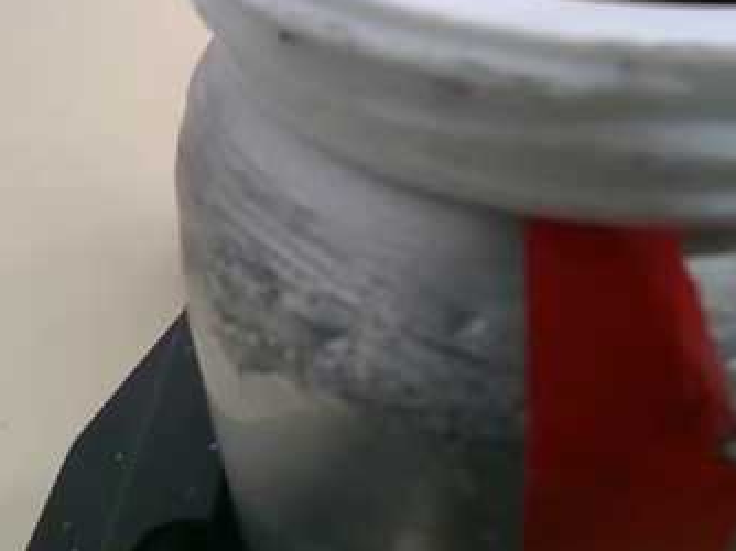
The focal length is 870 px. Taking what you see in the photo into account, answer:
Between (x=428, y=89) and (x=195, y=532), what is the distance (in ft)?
0.113

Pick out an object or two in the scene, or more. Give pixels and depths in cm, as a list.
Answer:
- jar (596, 336): 5.4 cm

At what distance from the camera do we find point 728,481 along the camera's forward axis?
0.057 meters

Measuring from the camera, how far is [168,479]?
2.52 inches

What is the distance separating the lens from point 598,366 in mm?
55

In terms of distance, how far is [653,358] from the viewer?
5.4 centimetres

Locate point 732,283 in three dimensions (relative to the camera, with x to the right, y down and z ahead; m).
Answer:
(0.023, 0.000, 0.053)

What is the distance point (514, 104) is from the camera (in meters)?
0.049

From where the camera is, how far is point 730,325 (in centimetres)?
5.4

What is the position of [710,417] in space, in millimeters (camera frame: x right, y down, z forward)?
(22, 9, 55)

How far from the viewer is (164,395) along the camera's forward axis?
0.233ft

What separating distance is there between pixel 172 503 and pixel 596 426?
0.029 m

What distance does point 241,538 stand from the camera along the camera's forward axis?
65 mm
